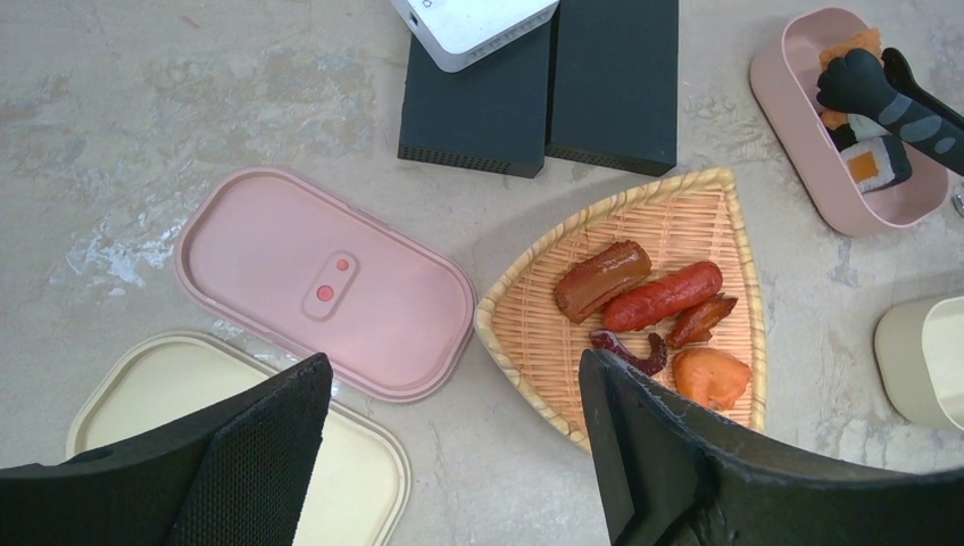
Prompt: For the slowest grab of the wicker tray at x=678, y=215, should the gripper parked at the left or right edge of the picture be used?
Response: left

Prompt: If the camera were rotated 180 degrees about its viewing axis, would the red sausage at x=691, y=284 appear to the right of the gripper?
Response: no

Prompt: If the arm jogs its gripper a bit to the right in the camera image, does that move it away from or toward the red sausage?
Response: toward

